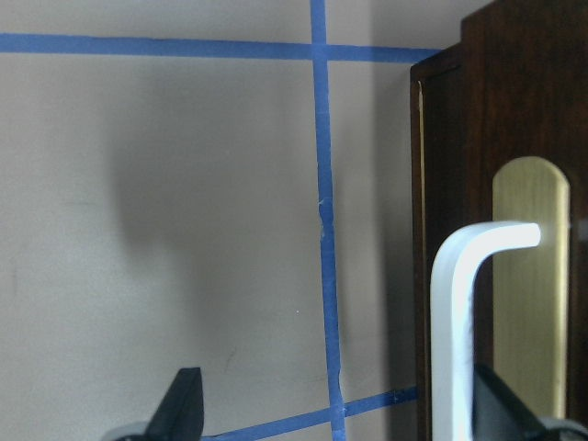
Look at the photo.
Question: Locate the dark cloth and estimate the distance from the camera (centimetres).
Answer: I can't answer that: there isn't a dark cloth in the photo.

Question: Locate a pale handle with one point.
Answer: (454, 302)

